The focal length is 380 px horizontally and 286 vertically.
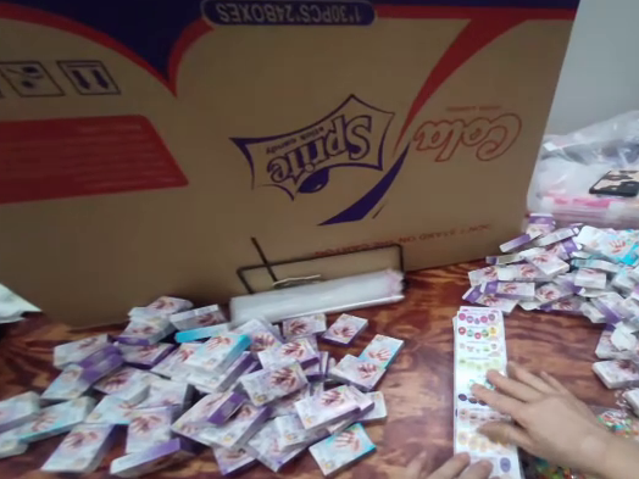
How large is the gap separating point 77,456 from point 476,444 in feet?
1.393

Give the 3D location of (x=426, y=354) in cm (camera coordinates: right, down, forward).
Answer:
(14.0, 20.8, 48.8)

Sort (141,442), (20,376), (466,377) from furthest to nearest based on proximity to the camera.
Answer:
(20,376), (141,442), (466,377)

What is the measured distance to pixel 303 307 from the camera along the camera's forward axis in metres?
0.588

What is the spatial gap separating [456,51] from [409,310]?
17.03 inches

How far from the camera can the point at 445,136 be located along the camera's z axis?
0.475m

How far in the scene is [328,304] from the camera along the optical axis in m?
0.585

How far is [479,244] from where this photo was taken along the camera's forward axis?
2.008 ft

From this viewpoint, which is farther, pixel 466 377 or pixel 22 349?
pixel 22 349

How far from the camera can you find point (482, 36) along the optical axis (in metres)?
0.403

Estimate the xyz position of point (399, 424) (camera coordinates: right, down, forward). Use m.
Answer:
(0.086, 0.286, 0.408)

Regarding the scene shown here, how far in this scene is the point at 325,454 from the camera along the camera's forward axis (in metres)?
0.379

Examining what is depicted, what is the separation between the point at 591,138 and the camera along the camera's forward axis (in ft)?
2.366

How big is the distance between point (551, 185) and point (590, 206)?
0.085m

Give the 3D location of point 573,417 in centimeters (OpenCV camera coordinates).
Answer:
(21.4, 20.5, 26.2)

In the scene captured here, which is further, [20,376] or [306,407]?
[20,376]

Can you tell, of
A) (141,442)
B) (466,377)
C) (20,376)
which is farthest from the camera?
(20,376)

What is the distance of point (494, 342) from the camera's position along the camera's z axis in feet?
1.395

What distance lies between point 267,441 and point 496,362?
0.893 feet

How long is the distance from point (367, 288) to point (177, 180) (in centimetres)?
29.3

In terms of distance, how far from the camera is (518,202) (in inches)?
22.23

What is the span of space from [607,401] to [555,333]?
139 millimetres

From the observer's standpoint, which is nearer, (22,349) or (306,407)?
(306,407)
